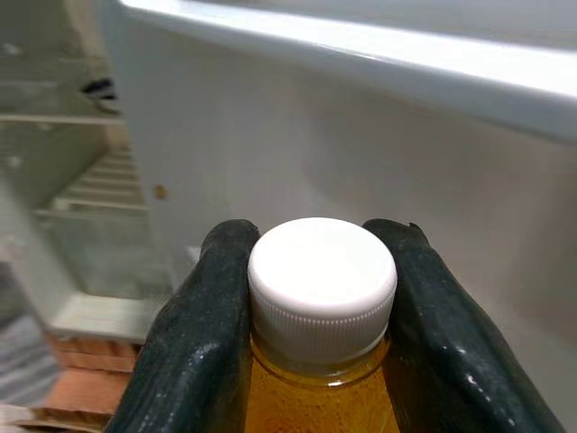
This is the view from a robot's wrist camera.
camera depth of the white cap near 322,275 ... 2.6 inches
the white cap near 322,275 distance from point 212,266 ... 0.8 inches
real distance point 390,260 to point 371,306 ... 0.4 inches
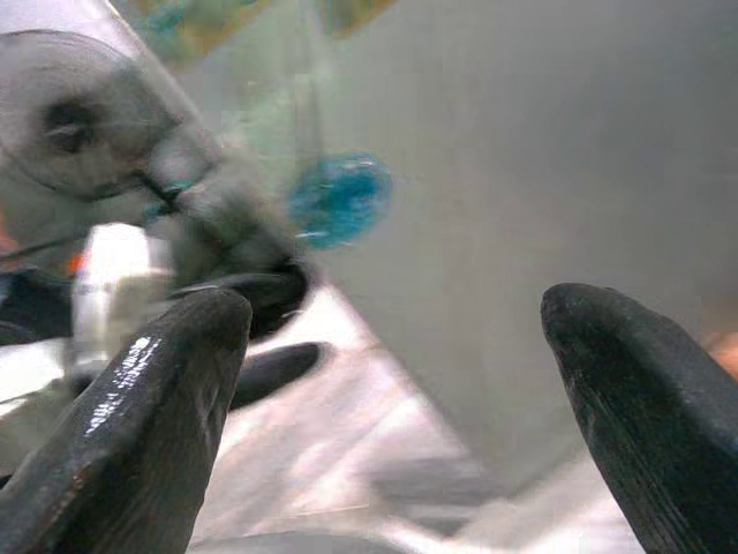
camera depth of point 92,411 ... 2.4 inches
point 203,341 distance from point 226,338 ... 0.4 inches
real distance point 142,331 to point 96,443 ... 0.9 inches
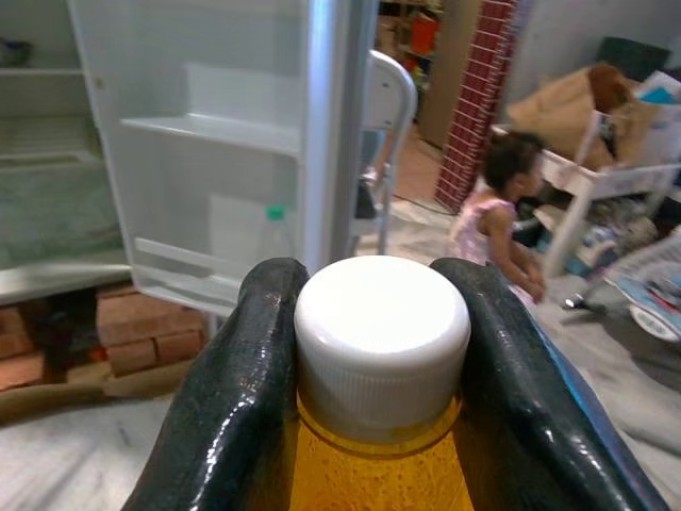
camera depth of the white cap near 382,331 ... 2.6 inches
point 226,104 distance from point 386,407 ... 27.1 inches
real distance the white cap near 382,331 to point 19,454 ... 42.8 inches
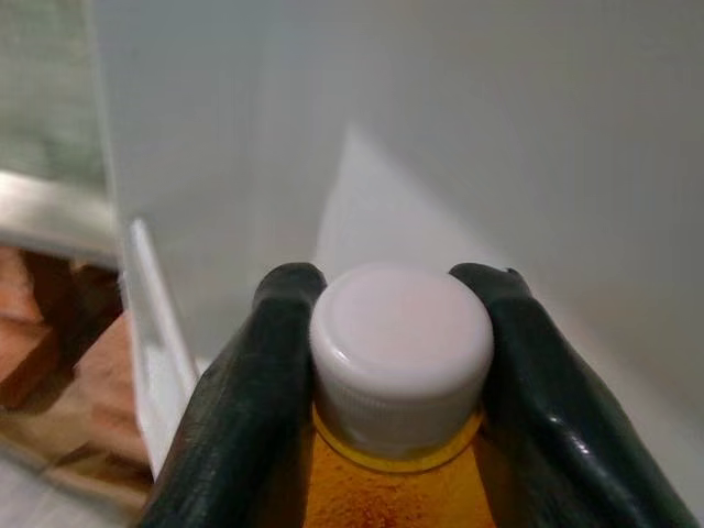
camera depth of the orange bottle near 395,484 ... 2.7 inches
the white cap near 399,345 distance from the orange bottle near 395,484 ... 0.9 inches
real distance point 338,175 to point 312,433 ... 6.6 inches
